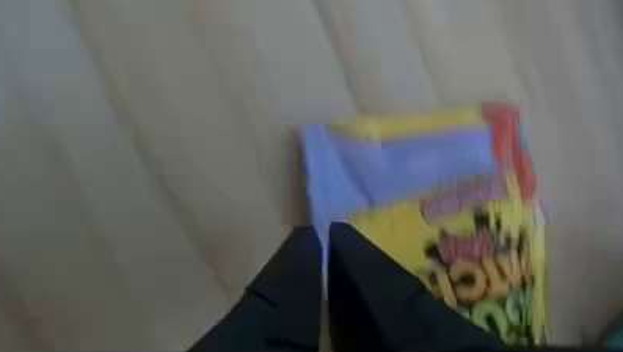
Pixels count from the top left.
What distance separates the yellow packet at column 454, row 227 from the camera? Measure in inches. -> Its depth is about 5.6 inches.
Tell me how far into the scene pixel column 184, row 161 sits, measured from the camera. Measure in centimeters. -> 11.4 centimeters.
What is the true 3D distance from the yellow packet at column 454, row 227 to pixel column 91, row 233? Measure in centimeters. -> The distance is about 9.3 centimeters.
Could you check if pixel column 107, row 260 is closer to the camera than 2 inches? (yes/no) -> No
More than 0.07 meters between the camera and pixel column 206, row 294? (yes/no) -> Yes
